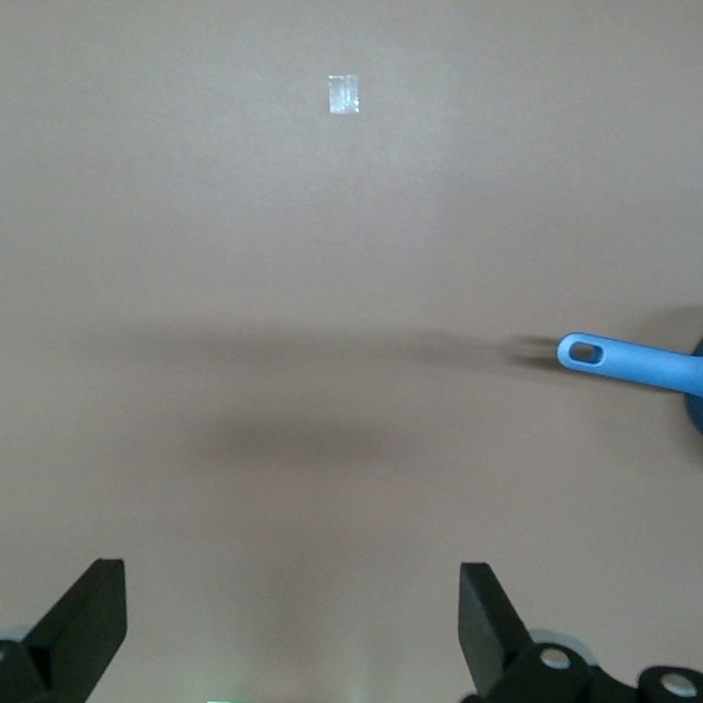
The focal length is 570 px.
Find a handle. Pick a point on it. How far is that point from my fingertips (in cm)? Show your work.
Where the fingertips would meet: at (294, 572), depth ≈ 16.4 cm
Handle: at (583, 352), depth ≈ 45.1 cm
Forward = object depth − fingertip depth = 45.1 − 16.4 = 28.7 cm
Right of the fingertips ≈ 21.3 cm
Down from the fingertips ≈ -6.7 cm
Distance = √(forward² + right² + down²) = √(28.7² + 21.3² + (-6.7)²) = 36.4 cm
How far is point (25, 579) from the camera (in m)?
0.58
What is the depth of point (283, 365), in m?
0.54
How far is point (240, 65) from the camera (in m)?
0.47
